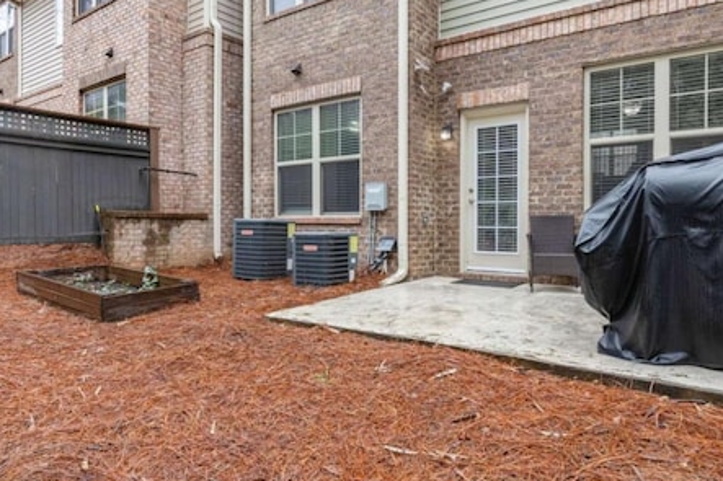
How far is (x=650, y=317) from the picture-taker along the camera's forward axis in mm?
2502

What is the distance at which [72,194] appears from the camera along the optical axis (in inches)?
245

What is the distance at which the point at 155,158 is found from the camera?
703 cm

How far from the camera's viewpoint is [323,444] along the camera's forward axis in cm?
186

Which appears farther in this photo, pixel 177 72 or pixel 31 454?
pixel 177 72

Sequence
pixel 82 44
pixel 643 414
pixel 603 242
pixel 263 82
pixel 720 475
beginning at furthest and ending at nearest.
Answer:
pixel 82 44 → pixel 263 82 → pixel 603 242 → pixel 643 414 → pixel 720 475

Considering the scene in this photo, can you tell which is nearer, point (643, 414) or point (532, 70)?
point (643, 414)

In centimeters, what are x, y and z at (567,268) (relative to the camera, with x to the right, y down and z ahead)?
(201, 27, 458)

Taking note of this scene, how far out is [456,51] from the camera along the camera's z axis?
581cm

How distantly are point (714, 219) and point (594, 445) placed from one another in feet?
4.44

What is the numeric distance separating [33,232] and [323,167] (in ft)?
12.3

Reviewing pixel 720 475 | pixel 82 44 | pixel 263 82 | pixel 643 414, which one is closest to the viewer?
pixel 720 475

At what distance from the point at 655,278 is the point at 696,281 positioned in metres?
0.18

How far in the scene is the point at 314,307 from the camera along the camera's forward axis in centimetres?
414

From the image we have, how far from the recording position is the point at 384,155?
5.75 m

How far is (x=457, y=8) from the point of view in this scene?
19.2ft

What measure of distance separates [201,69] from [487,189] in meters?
4.78

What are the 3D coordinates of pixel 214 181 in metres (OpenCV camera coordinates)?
(-2.28, -0.92, 7.20)

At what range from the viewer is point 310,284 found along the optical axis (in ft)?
18.1

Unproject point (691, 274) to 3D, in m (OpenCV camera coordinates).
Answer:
(1.69, 0.17, 2.40)

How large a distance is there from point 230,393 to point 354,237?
141 inches

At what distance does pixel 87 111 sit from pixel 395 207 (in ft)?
21.7
